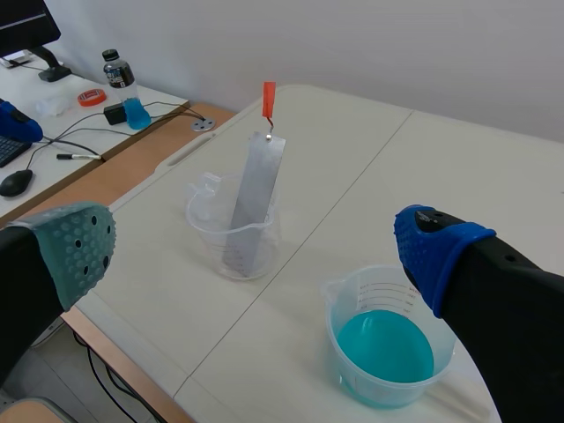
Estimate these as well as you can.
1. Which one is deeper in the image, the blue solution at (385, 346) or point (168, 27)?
point (168, 27)
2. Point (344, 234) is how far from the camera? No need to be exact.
41 centimetres
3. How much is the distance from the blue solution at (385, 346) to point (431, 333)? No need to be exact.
4 centimetres
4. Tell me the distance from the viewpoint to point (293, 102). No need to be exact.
64 centimetres
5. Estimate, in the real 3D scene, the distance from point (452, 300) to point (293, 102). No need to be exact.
59 centimetres
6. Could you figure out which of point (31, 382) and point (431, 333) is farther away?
point (31, 382)
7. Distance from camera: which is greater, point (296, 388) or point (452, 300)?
point (296, 388)
